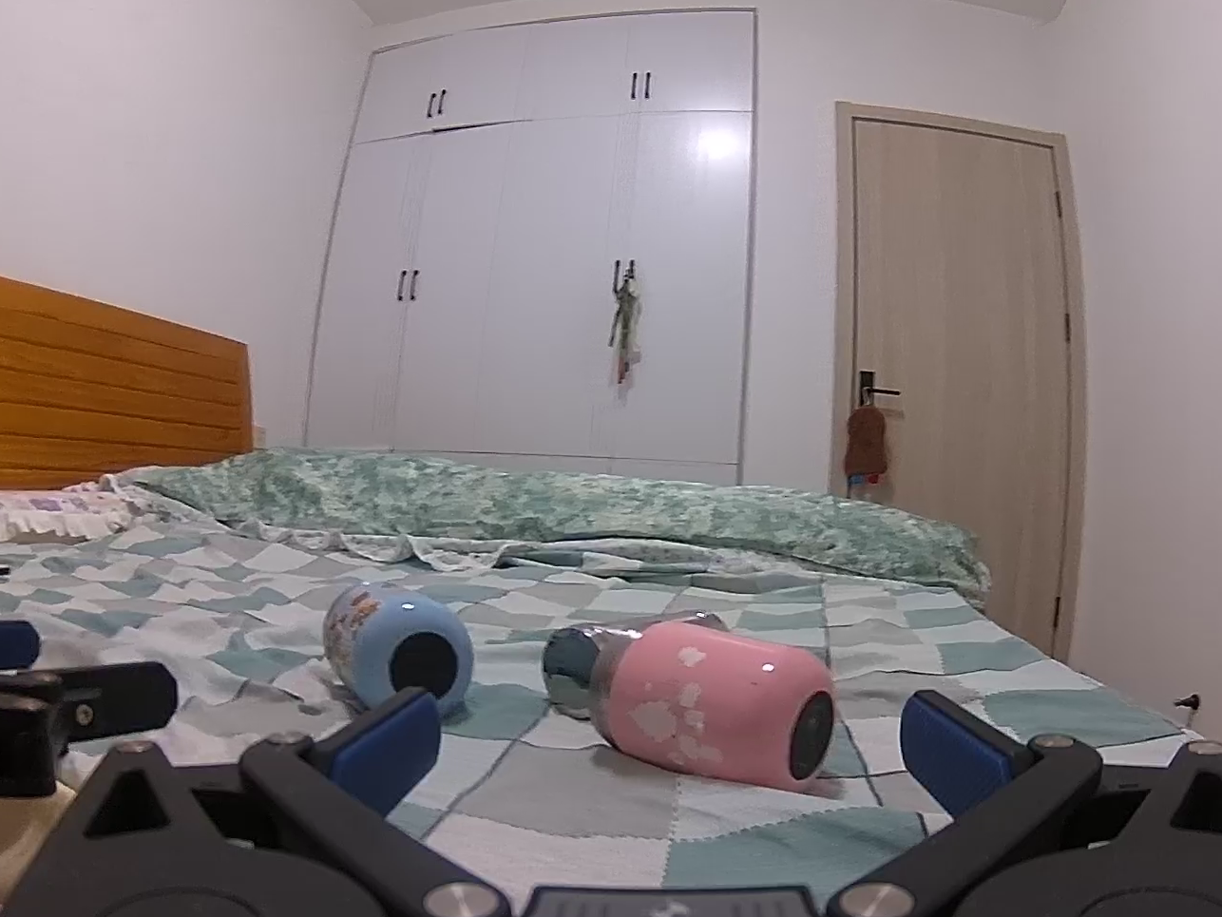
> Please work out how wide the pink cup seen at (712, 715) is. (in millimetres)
72 mm.
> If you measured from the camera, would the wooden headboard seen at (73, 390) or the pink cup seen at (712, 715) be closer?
The pink cup.
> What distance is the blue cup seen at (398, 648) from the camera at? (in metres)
0.393 m.
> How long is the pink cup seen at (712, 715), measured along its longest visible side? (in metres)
0.127 m.
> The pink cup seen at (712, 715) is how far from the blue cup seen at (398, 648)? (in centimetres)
19.3 cm.
